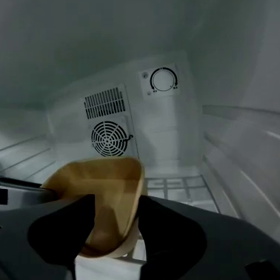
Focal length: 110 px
Estimate the camera's range to the dial near (163, 81). No need to be exact.
Answer: 7 inches
Could you check which is nearer to the camera, pixel (165, 161) or pixel (118, 65)?
Answer: pixel (118, 65)
Is the round fan grille near (109, 137) at less than 4 inches from the camera? Yes or no?
Answer: no
What's the distance from my viewpoint to pixel (25, 144)? No need to be exact.
Answer: 7 inches
please estimate depth for pixel (172, 195)
No need to be exact.
Answer: 7 inches
Give me the range from the camera to pixel (73, 80). No need to be exact.
Answer: 7 inches
Quick one: pixel (184, 76) nearer the lens than pixel (181, 167)? Yes or no?
Answer: yes
